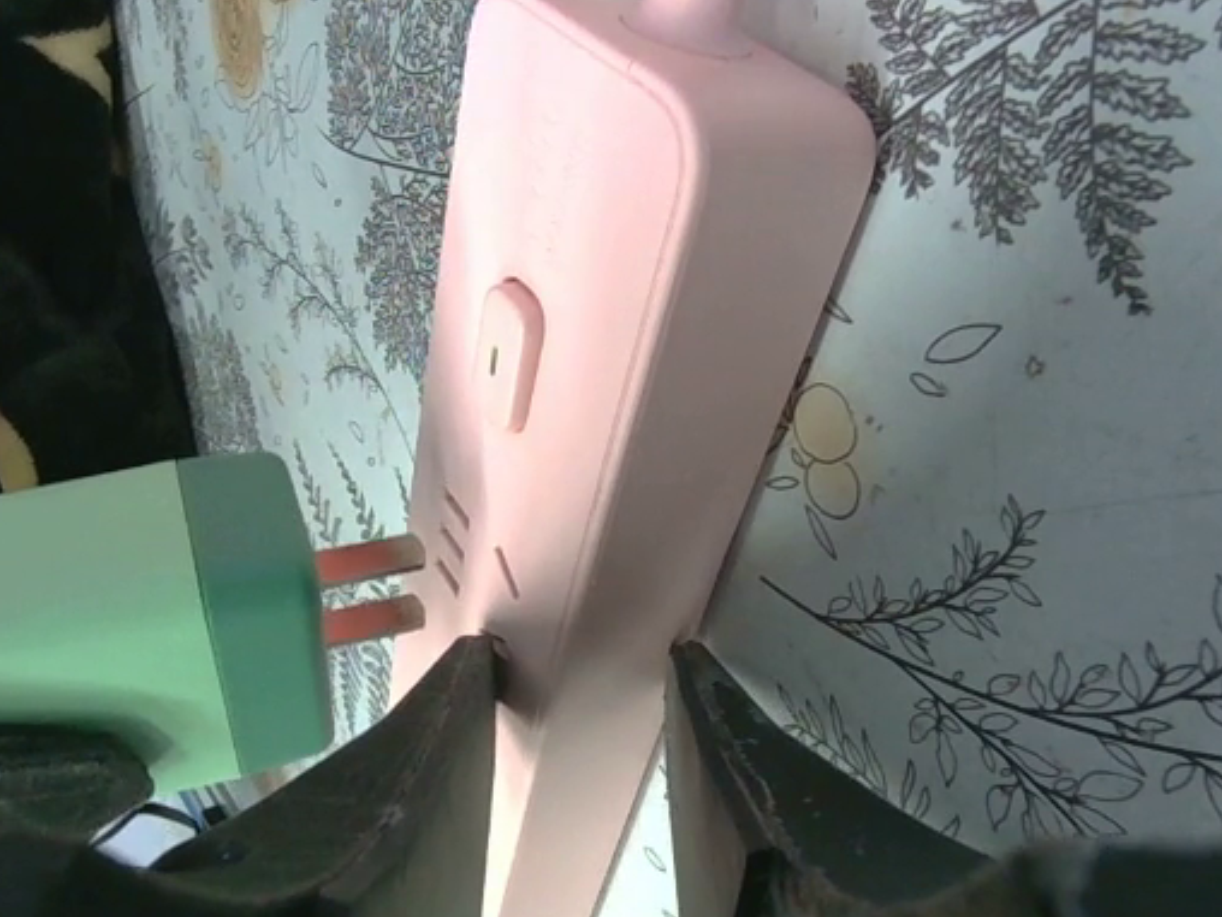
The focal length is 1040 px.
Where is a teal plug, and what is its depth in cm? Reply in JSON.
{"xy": [109, 607], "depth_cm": 11.5}
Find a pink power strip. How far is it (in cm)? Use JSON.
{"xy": [660, 155], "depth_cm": 9.5}
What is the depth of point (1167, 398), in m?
0.089
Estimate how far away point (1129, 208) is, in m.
0.088
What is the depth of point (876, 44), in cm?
10.6
